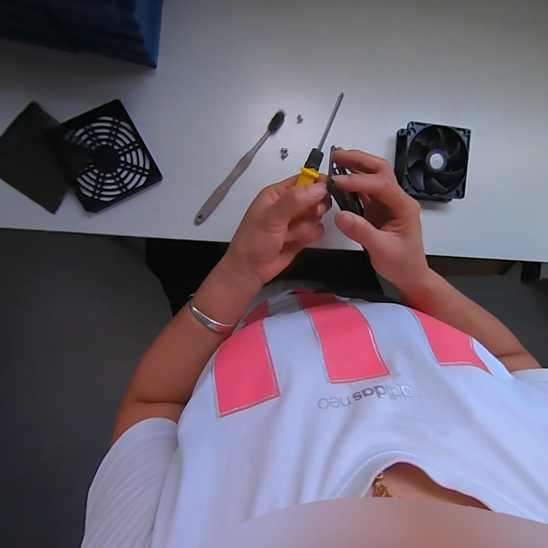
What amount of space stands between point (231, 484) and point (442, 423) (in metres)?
0.151

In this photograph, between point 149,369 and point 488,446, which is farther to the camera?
point 149,369

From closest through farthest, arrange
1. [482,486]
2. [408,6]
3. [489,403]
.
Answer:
[482,486], [489,403], [408,6]

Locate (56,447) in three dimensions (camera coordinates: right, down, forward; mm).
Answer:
(-1212, 964, 1460)

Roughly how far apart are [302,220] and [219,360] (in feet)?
0.500

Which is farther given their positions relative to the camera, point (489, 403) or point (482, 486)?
point (489, 403)

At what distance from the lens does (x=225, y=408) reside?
0.215 m

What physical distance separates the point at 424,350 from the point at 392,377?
42 mm

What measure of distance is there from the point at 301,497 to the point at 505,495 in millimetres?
116

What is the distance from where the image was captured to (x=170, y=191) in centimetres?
32.6

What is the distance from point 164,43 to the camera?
30.5 centimetres

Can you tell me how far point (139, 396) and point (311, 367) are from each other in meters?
0.207

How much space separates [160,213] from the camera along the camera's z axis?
0.327m

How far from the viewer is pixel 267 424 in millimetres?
195

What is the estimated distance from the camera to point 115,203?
317 mm

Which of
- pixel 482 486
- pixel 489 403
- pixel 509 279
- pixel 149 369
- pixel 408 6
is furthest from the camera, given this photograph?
pixel 509 279

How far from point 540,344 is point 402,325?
5.520ft

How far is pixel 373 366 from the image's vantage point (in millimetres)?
230

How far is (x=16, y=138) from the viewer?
0.961 feet

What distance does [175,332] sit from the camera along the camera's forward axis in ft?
0.970

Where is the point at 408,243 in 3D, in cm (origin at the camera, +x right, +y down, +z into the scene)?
(12.8, -2.9, 25.0)

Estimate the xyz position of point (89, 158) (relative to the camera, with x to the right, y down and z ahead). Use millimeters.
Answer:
(-219, -137, 311)

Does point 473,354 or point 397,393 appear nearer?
point 397,393
